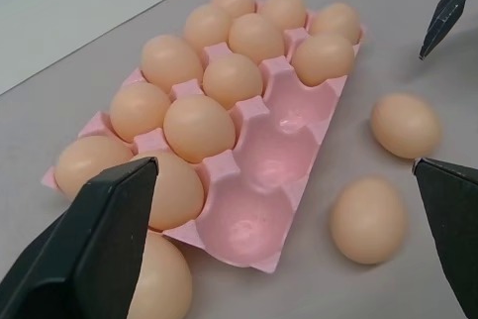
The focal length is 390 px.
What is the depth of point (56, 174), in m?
0.202
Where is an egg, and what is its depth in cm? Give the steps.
Position in the image: (369, 214)
Endpoints: (369, 177), (369, 264)
Apparent span = 264 - 177 = 87 px
Actual span ≈ 4.4 cm
Depth = focal length * actual span / apparent span = 390 * 4.4 / 87 = 19.7 cm
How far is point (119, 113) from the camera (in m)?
0.226
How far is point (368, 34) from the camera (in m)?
0.341
